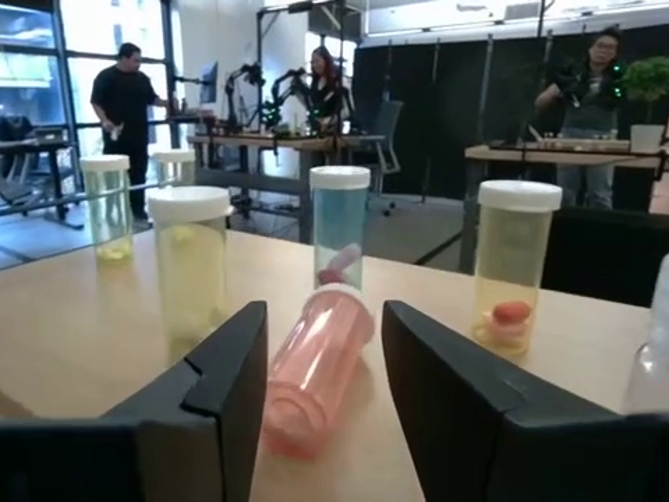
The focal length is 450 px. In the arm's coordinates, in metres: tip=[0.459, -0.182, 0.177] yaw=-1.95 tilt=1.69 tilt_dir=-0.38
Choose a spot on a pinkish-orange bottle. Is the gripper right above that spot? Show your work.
Pinkish-orange bottle: pixel (318, 354)
Going straight down, the gripper lands at: (333, 463)
Offset right in the picture ≈ -0.004 m
Offset up in the picture ≈ 0.020 m
Picture right, in the arm's axes = (cos(yaw), sin(yaw)) = (cos(-1.95), sin(-1.95)) = (-0.370, -0.929)
Picture up, in the arm's axes = (-sin(yaw), cos(yaw)) = (0.929, -0.370)
Move = offset right · picture right + offset up · picture up = -0.004 · (-0.370, -0.929) + 0.020 · (0.929, -0.370) = (0.020, -0.004) m
New position = tip + move = (0.459, -0.182) + (0.020, -0.004) = (0.479, -0.186) m
Length of the move = √(0.020² + (-0.004)²) = 0.02040 m
Lined up (within 0.02 m)? 0.02040 ≥ 0.02, so no
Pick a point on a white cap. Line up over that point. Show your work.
White cap: pixel (505, 194)
Going straight down, the gripper lands at: (333, 463)
Offset right in the picture ≈ 0.063 m
Offset up in the picture ≈ 0.053 m
Picture right, in the arm's axes = (cos(yaw), sin(yaw)) = (cos(-1.95), sin(-1.95)) = (-0.370, -0.929)
Picture up, in the arm's axes = (-sin(yaw), cos(yaw)) = (0.929, -0.370)
Move = offset right · picture right + offset up · picture up = 0.063 · (-0.370, -0.929) + 0.053 · (0.929, -0.370) = (0.026, -0.078) m
New position = tip + move = (0.459, -0.182) + (0.026, -0.078) = (0.485, -0.260) m
Length of the move = √(0.026² + (-0.078)²) = 0.082 m
Lined up before the move (within 0.02 m)? 0.082 ≥ 0.02, so no
